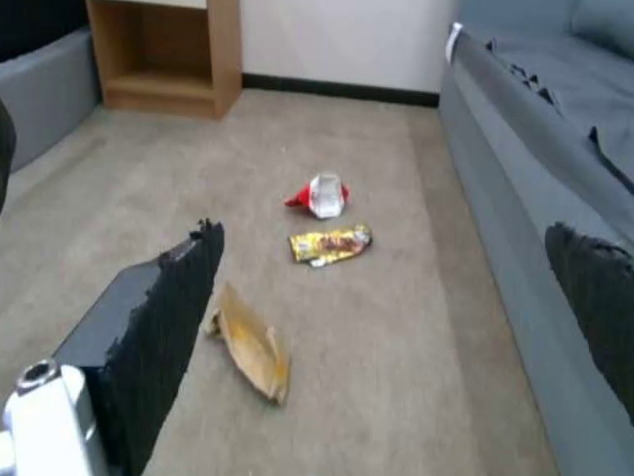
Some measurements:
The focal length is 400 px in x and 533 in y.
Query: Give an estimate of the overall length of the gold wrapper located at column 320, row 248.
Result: Estimated 18.2 cm.
